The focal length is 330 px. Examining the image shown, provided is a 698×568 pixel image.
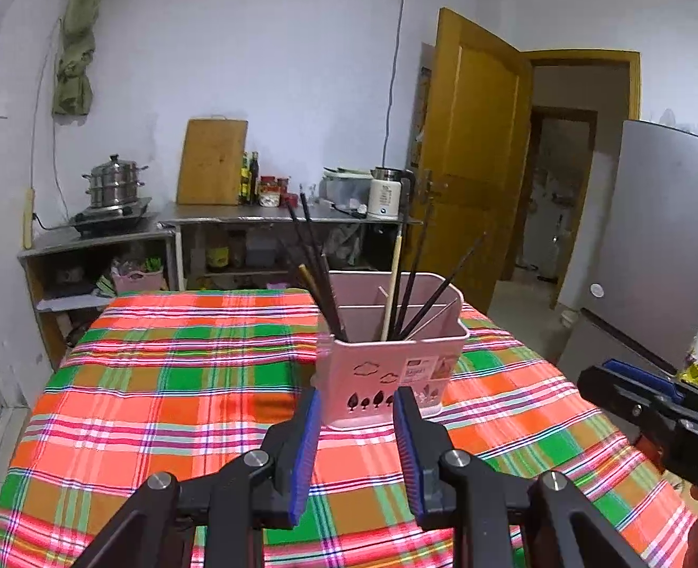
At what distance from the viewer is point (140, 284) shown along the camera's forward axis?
3.661 ft

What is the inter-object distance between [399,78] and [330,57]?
43.9 cm

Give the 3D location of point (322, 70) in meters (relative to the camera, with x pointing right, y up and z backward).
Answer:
(-0.152, 1.180, -1.515)

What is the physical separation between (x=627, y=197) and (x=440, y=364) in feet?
3.530

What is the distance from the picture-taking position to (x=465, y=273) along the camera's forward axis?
1.981 metres

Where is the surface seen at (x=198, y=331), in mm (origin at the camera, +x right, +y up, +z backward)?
(-226, -67, -446)

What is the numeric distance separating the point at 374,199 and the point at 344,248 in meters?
0.414

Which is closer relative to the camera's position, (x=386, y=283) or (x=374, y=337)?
(x=374, y=337)

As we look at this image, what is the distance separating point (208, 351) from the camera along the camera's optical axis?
404 millimetres

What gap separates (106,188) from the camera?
3.395 ft

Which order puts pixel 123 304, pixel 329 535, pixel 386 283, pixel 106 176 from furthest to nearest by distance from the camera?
pixel 106 176
pixel 123 304
pixel 386 283
pixel 329 535

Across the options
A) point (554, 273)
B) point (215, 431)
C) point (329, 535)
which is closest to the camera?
point (329, 535)

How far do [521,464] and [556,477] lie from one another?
296mm

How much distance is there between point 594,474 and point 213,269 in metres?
1.647

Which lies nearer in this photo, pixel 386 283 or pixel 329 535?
pixel 329 535

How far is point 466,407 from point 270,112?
1.654 meters

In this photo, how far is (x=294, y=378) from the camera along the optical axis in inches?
14.84

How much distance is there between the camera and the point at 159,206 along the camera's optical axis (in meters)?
1.413

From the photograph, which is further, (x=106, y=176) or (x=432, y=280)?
(x=106, y=176)

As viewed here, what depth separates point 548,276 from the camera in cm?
353.9

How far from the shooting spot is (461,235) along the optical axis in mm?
1837

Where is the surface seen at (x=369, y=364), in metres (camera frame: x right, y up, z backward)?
(0.019, -0.074, -0.296)

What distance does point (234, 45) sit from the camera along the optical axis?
1285mm
